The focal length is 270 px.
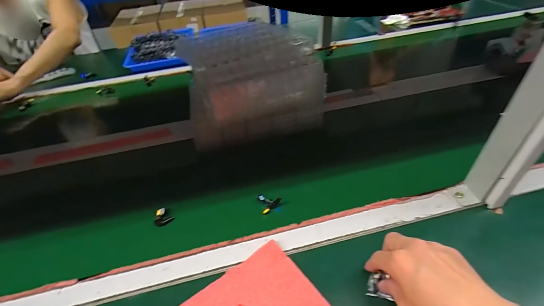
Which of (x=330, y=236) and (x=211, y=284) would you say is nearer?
(x=211, y=284)

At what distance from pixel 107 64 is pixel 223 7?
3.969ft

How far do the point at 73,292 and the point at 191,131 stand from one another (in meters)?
0.349

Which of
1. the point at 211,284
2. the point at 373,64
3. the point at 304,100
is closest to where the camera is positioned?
the point at 211,284

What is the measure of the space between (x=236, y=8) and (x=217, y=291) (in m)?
2.298

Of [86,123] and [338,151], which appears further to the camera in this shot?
[86,123]

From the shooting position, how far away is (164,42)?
103.3 centimetres

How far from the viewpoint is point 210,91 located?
21.12 inches

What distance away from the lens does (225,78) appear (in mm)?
549

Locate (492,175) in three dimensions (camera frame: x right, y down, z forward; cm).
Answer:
(34.4, 3.5, 42.7)

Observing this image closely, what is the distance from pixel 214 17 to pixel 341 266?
2215mm

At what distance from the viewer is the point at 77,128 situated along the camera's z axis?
117.7cm

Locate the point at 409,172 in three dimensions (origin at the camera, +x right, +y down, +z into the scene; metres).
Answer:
(0.260, 0.037, 0.517)

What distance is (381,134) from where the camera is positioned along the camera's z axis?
100.1cm

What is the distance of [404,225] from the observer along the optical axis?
44.1cm

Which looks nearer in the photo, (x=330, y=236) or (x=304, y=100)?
(x=330, y=236)

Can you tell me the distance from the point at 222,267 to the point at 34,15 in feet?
4.141

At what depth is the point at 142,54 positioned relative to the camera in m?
0.997

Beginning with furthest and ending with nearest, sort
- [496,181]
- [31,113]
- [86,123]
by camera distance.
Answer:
[86,123] → [31,113] → [496,181]

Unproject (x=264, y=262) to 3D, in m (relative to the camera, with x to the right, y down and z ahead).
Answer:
(-0.011, 0.159, 0.398)

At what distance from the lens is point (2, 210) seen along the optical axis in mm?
936

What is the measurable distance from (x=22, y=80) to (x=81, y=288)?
2.573 ft

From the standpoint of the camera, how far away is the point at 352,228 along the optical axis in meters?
0.446
